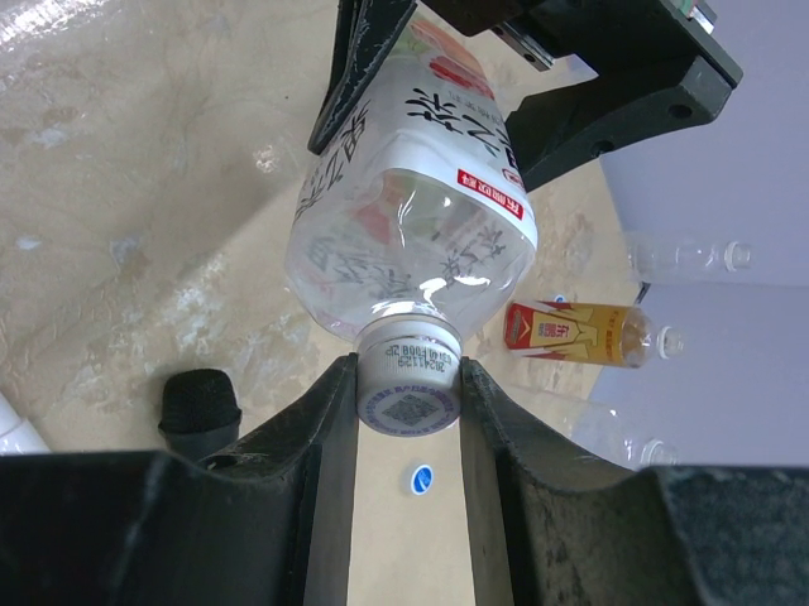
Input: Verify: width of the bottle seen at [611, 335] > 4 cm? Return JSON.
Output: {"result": true}
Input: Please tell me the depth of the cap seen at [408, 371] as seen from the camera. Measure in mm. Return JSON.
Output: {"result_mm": 132}
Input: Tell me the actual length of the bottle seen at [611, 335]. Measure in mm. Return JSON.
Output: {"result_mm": 184}
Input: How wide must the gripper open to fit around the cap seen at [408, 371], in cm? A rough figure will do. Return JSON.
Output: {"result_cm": 3}
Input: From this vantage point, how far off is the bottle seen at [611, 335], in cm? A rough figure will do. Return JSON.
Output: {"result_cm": 48}
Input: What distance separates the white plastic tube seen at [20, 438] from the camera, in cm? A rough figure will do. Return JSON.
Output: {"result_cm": 25}
